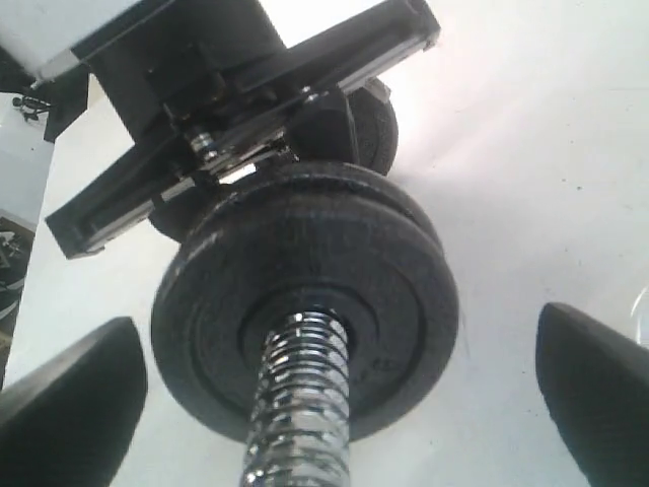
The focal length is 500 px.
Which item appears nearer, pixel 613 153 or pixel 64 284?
pixel 613 153

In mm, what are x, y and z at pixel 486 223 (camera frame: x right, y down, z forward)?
(78, 2, 239)

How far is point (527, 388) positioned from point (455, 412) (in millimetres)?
29

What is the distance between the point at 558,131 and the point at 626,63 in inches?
1.90

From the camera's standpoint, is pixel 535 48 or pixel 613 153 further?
pixel 535 48

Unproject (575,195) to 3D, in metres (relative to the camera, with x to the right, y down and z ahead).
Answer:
(0.111, -0.011, 0.221)

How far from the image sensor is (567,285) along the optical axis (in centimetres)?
20.0

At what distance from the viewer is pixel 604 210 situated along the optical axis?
0.689ft

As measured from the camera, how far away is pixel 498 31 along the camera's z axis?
0.319 m

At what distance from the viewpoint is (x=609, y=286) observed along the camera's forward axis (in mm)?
191

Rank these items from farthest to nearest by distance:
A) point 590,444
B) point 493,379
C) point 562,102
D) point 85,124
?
point 85,124, point 562,102, point 493,379, point 590,444

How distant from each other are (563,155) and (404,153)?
92 millimetres

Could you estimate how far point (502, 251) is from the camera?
22.5cm

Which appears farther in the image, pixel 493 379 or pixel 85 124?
pixel 85 124

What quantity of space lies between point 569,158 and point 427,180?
0.072m

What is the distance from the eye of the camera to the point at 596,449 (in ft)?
0.279

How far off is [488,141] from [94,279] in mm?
359

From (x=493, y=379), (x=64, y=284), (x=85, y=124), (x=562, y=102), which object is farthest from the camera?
(x=85, y=124)

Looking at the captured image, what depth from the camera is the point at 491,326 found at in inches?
8.23

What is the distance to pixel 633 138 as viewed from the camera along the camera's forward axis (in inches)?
8.79

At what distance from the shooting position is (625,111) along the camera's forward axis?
23.4 centimetres

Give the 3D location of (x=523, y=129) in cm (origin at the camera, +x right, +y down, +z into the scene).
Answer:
(10.4, -4.7, 26.1)
